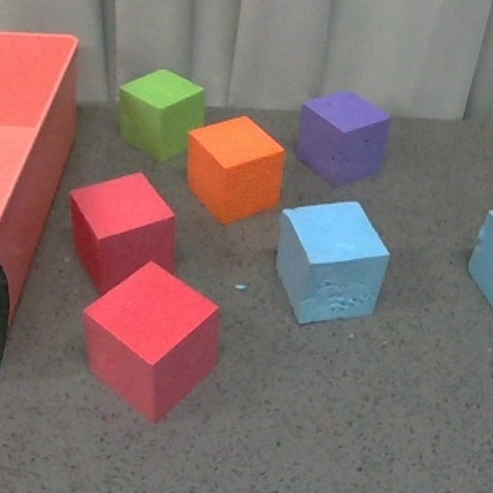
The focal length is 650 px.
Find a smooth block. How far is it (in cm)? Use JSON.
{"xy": [151, 330], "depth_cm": 37.6}
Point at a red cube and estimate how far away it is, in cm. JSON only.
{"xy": [125, 225], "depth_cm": 45.3}
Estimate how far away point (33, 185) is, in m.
0.470
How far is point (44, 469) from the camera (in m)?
0.363
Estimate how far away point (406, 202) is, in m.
0.596
